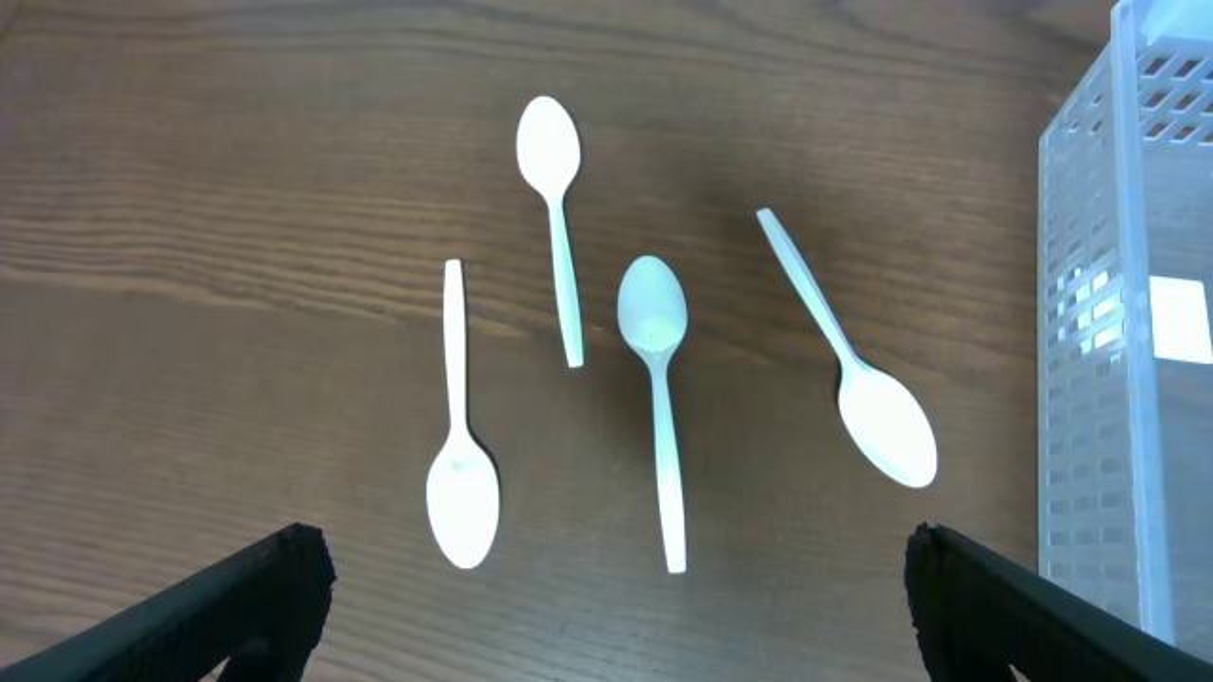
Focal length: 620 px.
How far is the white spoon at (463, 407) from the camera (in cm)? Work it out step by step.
Physical size ≈ 15.2 cm
Opposite edges: (463, 287), (463, 567)
Size in pixels = 567 − 287 = 280 px
Depth = focal length × physical size ÷ size in pixels = 620 × 15.2 ÷ 280 = 33.7 cm
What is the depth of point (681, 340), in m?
0.333
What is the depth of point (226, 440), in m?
0.340
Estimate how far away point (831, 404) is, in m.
0.314
